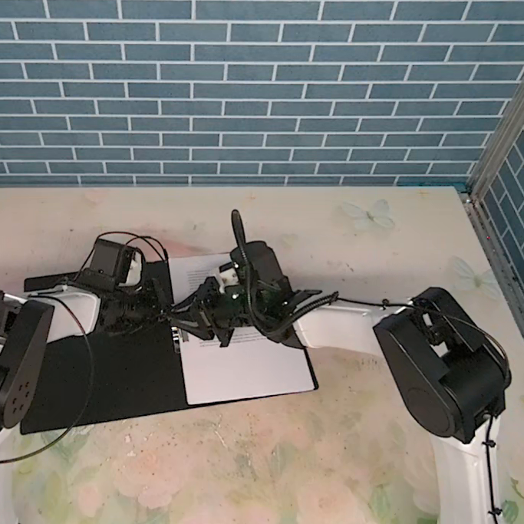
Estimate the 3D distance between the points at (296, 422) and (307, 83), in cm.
61.8
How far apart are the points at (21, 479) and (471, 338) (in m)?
0.659
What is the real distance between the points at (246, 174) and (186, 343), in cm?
44.9
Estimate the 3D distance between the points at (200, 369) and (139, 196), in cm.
43.5
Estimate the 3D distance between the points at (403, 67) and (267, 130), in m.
0.280
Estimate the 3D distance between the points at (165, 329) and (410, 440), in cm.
43.1
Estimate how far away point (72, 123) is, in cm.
115.3
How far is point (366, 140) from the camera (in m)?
1.190
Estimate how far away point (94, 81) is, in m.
1.075
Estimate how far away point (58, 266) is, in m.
1.102
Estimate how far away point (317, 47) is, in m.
1.018
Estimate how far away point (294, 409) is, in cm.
92.2
